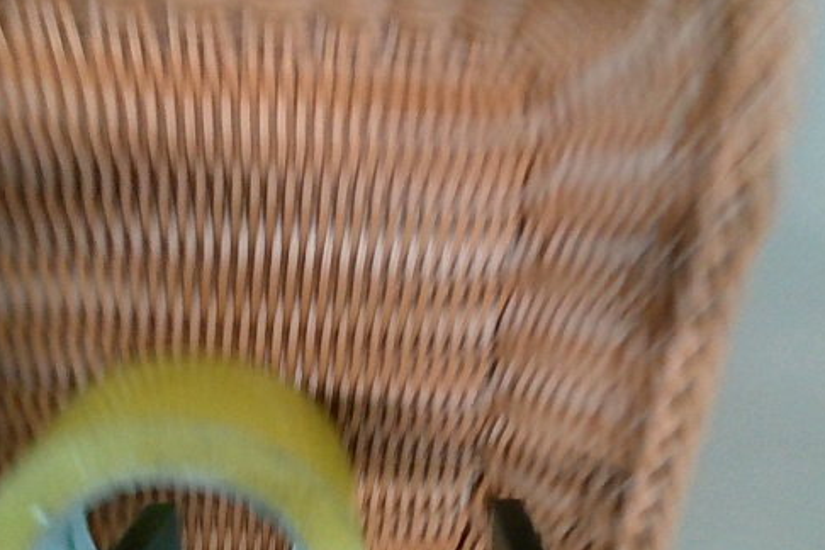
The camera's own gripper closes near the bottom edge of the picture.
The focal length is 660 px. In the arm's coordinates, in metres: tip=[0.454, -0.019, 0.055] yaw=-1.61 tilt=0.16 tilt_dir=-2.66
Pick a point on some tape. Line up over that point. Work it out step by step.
Tape: pixel (216, 426)
Spot straight below the gripper: (333, 515)
Offset right in the picture: about -0.028 m
Offset up in the picture: about 0.026 m
Picture right, in the arm's axes = (cos(yaw), sin(yaw)) = (cos(-1.61), sin(-1.61)) = (-0.039, -0.999)
Picture up, in the arm's axes = (-sin(yaw), cos(yaw)) = (0.999, -0.039)
Move = offset right * picture right + offset up * picture up = -0.028 * (-0.039, -0.999) + 0.026 * (0.999, -0.039) = (0.027, 0.027) m
New position = tip + move = (0.454, -0.019) + (0.027, 0.027) = (0.481, 0.008) m
Length of the move = sqrt(0.027^2 + 0.027^2) = 0.038 m
Lined up before the move (within 0.02 m)? 0.038 >= 0.02, so no
